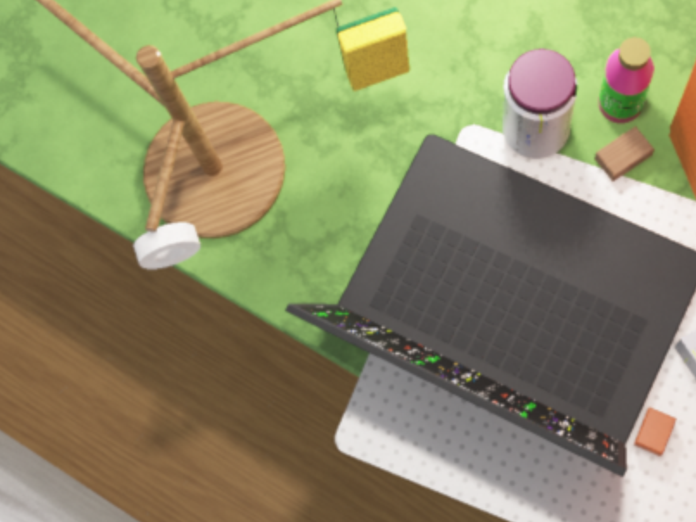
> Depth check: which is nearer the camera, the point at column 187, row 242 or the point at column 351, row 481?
The point at column 187, row 242
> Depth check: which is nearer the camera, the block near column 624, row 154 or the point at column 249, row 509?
The block near column 624, row 154
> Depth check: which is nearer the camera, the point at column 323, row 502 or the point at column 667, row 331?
The point at column 667, row 331
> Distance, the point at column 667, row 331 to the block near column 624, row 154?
0.19m
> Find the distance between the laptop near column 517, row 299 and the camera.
1.30m
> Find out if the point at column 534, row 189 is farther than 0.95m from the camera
Yep
